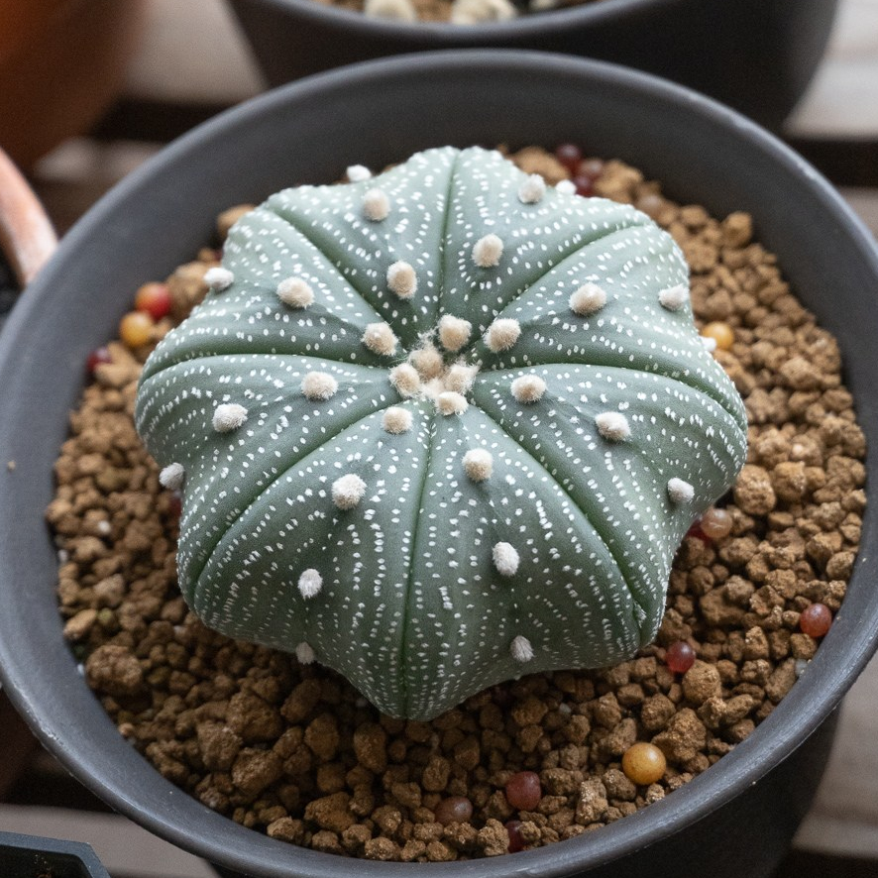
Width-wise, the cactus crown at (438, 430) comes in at 2.7 inches.
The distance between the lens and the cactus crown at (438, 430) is 7.7 inches.
